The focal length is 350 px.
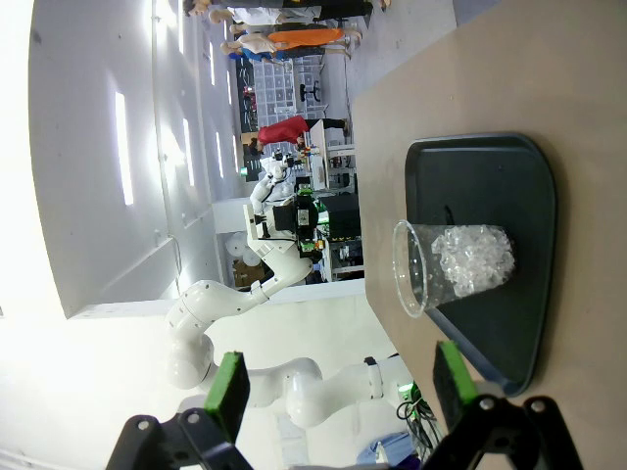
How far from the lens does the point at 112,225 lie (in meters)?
2.626

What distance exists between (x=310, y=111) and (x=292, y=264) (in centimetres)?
635.3

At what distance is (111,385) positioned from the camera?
1943 millimetres

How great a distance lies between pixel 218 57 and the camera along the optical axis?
20.082 ft

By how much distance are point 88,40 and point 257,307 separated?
257.2 cm

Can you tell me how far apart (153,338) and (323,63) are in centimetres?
572.2

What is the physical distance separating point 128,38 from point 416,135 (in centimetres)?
364.8

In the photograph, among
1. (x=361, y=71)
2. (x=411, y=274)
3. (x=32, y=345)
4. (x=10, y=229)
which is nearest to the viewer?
(x=411, y=274)

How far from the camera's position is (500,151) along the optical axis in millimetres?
306

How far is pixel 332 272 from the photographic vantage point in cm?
302.5

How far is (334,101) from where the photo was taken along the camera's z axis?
225.21 inches

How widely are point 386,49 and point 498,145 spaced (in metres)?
3.045

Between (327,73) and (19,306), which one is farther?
(327,73)

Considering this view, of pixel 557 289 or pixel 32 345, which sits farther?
pixel 32 345

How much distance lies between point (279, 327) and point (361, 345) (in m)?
0.494

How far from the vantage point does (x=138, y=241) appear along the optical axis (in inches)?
121.64

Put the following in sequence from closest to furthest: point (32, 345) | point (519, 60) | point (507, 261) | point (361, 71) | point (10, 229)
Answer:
1. point (519, 60)
2. point (507, 261)
3. point (10, 229)
4. point (32, 345)
5. point (361, 71)

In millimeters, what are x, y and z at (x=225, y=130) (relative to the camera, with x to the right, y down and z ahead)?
(-1738, -2288, 6529)

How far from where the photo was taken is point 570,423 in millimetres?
218

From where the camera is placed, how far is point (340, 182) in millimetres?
4149

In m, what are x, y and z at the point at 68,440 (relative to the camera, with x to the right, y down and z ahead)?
(-1.988, 1.568, 2.020)

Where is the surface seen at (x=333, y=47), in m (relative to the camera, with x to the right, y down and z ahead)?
(0.257, -2.585, 4.049)

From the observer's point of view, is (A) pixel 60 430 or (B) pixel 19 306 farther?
(A) pixel 60 430
